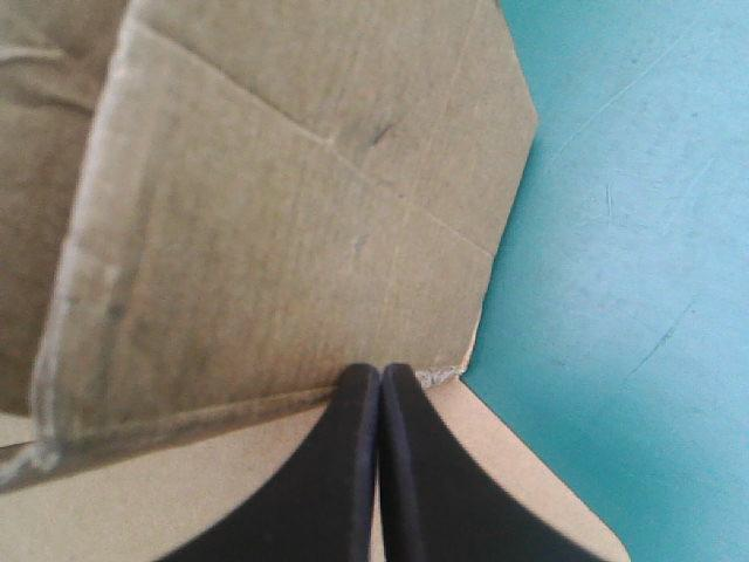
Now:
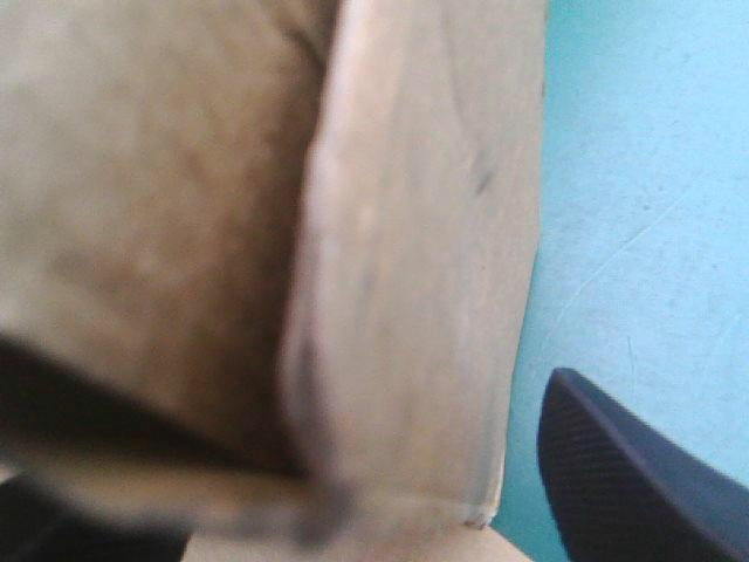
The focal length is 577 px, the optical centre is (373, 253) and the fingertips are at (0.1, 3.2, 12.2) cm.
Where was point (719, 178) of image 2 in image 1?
[709, 27]
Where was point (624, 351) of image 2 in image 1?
[602, 198]
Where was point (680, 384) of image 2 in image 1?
[649, 225]
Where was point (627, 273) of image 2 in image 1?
[611, 126]
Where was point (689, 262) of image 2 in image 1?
[671, 112]
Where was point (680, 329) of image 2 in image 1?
[655, 175]
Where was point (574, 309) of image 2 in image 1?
[559, 161]
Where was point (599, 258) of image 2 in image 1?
[586, 112]
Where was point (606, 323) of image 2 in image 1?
[588, 174]
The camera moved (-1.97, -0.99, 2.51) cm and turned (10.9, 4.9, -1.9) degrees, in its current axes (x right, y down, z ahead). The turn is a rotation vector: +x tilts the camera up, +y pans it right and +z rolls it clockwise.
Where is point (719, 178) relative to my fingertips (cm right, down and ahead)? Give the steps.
Same point in image 1: (709, 27)
Lens distortion: small
With the camera's turn undone = (709, 27) rotated by (-10.9, -4.9, 1.9) degrees = (636, 162)
Shift in x = 636 - 719 = -83 px
Pixels from centre = 636 - 373 = 263 px
Depth = (focal length · move right - pixels from centre · move ahead) / shift = (577 · (-1.97) - 263 · 2.51) / (-83) = (-1136.69 - 660.13) / (-83) = -1796.82 / (-83) = 21.6 cm
Right of the camera = (x - centre x) · depth / focal length = (719 - 373) · 21.6 / 577 = 13.0 cm
Down from the camera = (y - centre y) · depth / focal length = (178 - 253) · 21.6 / 577 = -2.8 cm
From the fingertips = (right, down, depth) - fingertips = (13.0, -2.8, 21.6) - (0.1, 3.2, 12.2) = (12.9, -6.0, 9.4) cm
Between the fingers? no
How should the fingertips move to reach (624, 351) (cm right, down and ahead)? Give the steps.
Same point in image 1: (602, 198)
Lens distortion: small
With the camera's turn undone = (602, 198) rotated by (-10.9, -4.9, 1.9) degrees = (547, 315)
Shift in x = 547 - 624 = -77 px
Pixels from centre = 547 - 373 = 174 px
Depth = (focal length · move right - pixels from centre · move ahead) / shift = (577 · (-1.97) - 174 · 2.51) / (-77) = (-1136.69 - 436.74) / (-77) = -1573.43 / (-77) = 20.4 cm
Right of the camera = (x - centre x) · depth / focal length = (624 - 373) · 20.4 / 577 = 8.9 cm
Down from the camera = (y - centre y) · depth / focal length = (351 - 253) · 20.4 / 577 = 3.5 cm
From the fingertips = (right, down, depth) - fingertips = (8.9, 3.5, 20.4) - (0.1, 3.2, 12.2) = (8.8, 0.3, 8.2) cm
Between the fingers? no
